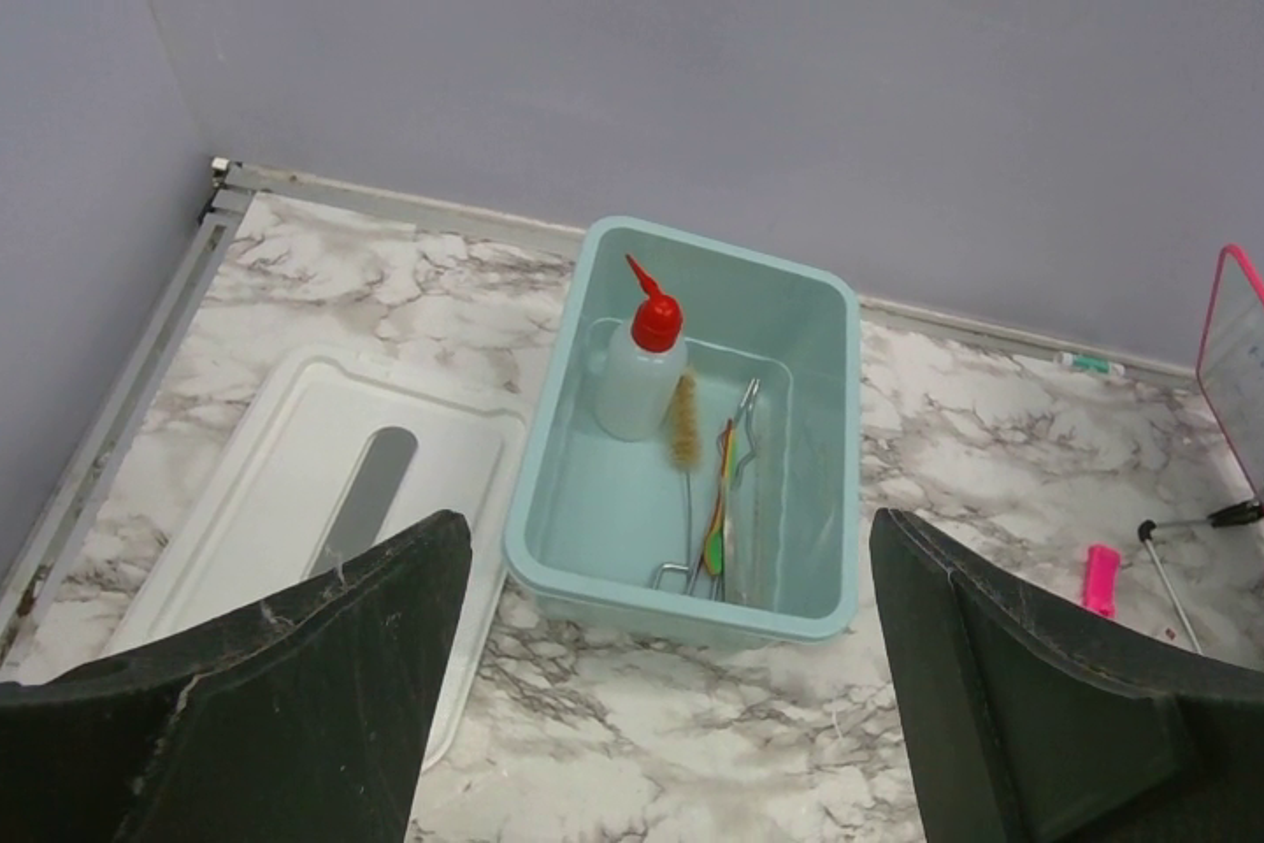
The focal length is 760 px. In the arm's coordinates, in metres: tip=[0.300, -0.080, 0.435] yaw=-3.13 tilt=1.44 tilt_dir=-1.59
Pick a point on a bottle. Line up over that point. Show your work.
Bottle: at (645, 355)
Where the gripper would land: (524, 791)
Gap right in the image ≈ 0.044 m
Gap up in the image ≈ 0.277 m
Image right, in the arm's axes = (cos(yaw), sin(yaw)) = (cos(-3.13), sin(-3.13)) = (-1.000, -0.012)
Image up, in the arm's axes = (-sin(yaw), cos(yaw)) = (0.012, -1.000)
Move = gap right × image right + gap up × image up = 0.044 × (-1.000, -0.012) + 0.277 × (0.012, -1.000) = (-0.041, -0.278) m
Goal = tip + move = (0.300, -0.080) + (-0.041, -0.278) = (0.259, -0.358) m
Length of the move = √((-0.041)² + (-0.278)²) = 0.281 m
Lined up to begin with (within 0.02 m)? 0.281 ≥ 0.02, so no
